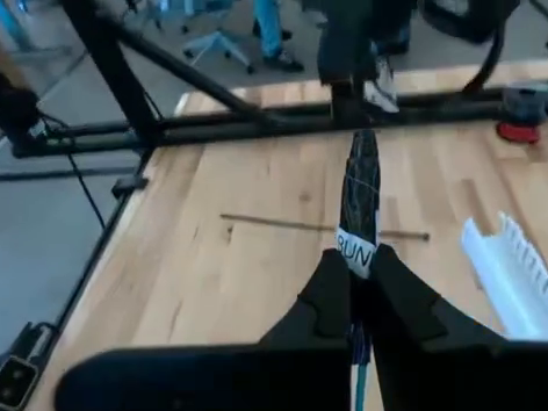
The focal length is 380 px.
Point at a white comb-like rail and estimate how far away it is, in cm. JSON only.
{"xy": [540, 315], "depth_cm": 38.5}
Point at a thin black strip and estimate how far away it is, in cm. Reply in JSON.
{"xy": [8, 178], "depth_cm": 205.0}
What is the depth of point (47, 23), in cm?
325.5
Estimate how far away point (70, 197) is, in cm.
186.9
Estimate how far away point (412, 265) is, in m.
0.452
